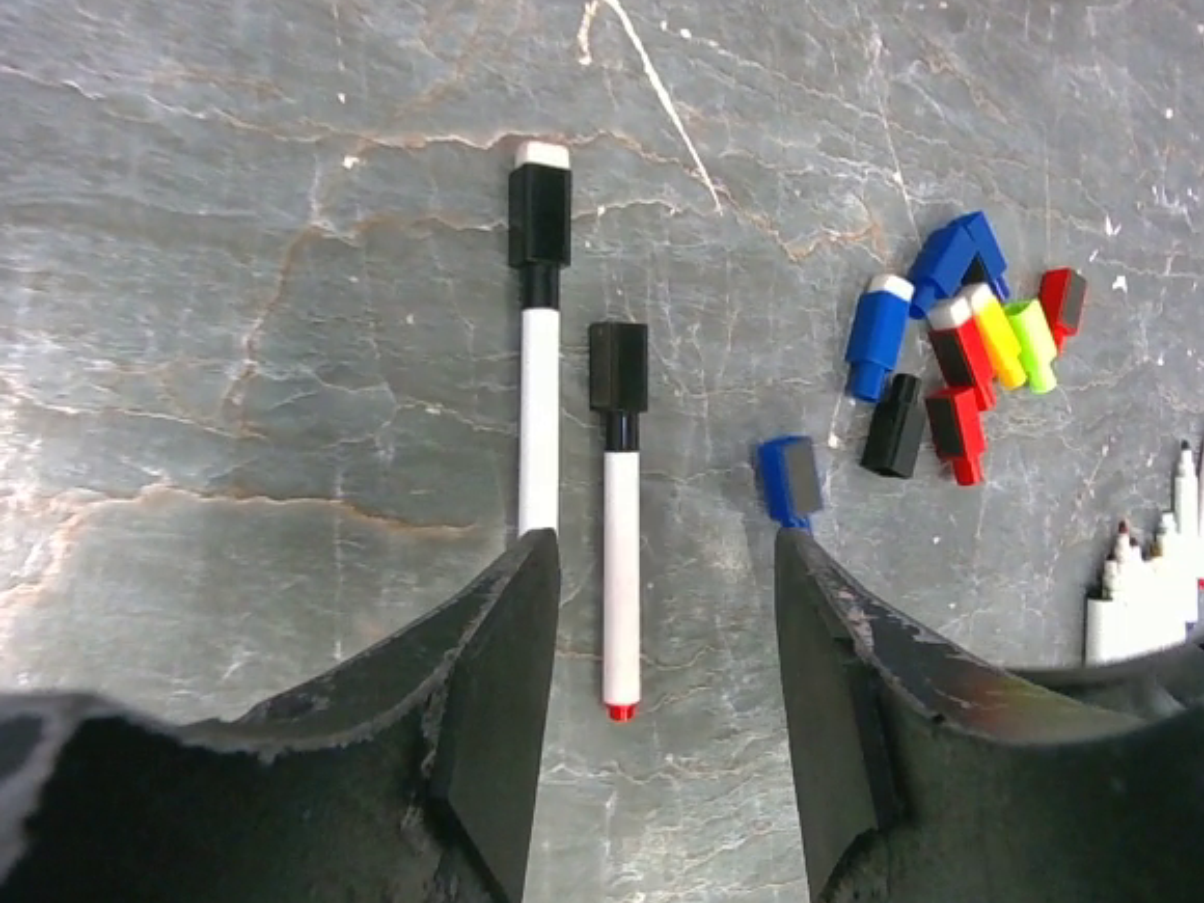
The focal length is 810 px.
**how far between the black cap at (x=893, y=445) and the white-barrelled marker pen at (x=615, y=341)
Measure in mm. Digits only.**
103

**Edge to edge, how wide is the black cap at (x=893, y=445) (mm)? Digits only.**
16

**Longest visible extent of the black cap at (x=893, y=445) (mm)? Digits only.**
34

